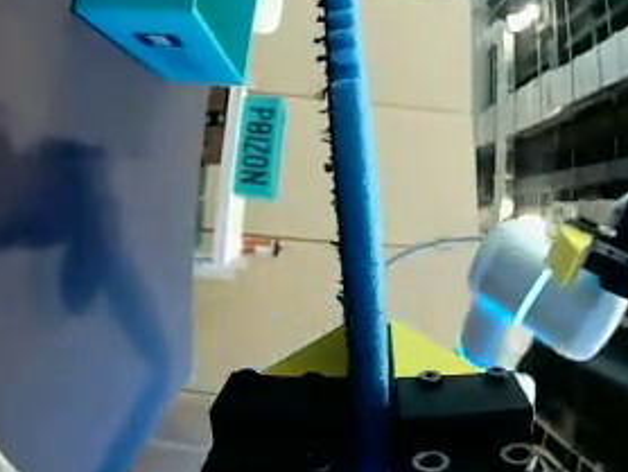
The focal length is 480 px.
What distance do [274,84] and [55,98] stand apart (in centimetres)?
223.4

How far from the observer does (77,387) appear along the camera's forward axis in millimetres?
526

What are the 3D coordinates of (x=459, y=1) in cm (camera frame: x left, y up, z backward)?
(-87.7, 141.8, -255.6)

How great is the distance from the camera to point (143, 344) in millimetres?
787

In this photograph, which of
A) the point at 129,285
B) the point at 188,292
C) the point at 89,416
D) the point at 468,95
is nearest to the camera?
the point at 89,416

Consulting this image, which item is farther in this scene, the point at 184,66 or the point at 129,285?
the point at 129,285

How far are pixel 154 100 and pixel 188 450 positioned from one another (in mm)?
2135

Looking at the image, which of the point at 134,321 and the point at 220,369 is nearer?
the point at 134,321

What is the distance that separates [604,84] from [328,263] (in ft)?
15.060

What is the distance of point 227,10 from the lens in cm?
75.7

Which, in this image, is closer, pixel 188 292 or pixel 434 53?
pixel 188 292

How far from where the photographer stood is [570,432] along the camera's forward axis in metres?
5.351

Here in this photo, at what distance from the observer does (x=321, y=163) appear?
247.9cm

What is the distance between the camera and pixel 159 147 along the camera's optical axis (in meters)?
0.781

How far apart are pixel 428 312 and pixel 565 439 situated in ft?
15.679

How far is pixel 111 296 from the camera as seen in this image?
2.098 feet

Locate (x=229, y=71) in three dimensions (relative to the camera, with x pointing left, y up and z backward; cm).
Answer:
(12.8, 23.6, -66.3)

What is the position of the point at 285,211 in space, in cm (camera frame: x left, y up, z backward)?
(14.3, 12.4, -242.9)

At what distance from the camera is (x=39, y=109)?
398 mm

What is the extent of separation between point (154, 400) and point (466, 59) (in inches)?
96.84

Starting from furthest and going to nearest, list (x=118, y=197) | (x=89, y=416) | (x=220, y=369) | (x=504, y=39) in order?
(x=504, y=39) > (x=220, y=369) > (x=118, y=197) > (x=89, y=416)

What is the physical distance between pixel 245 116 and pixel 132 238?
49.42 inches

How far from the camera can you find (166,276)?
2.970 ft
